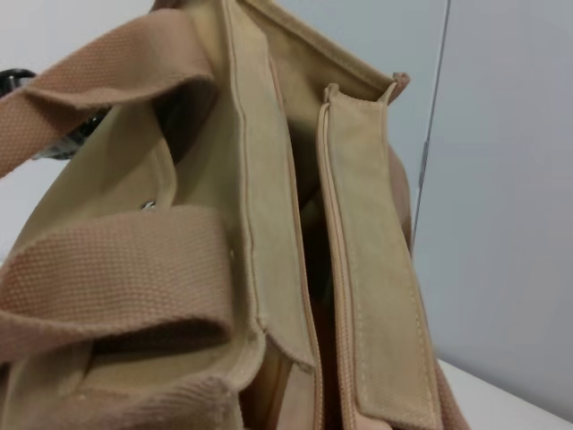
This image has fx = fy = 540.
Guess how far the spot at 502,165 is from the lens. Answer in m. -> ~0.509 m.
Which is closest to the camera between the spot at 11,38 and the spot at 538,288? -> The spot at 538,288.
Compute the norm of the vector from the spot at 498,338 to the spot at 502,165. Answer in m. -> ~0.173 m.
Roughly how far is the spot at 538,288 from the spot at 11,38 in the actual scene in m? -> ~0.632 m.
Please report the distance between the lens and the spot at 543,313. Answer in m. -> ~0.505 m.
Report the depth value at the spot at 483,141. Answer in m. -> ~0.520 m.
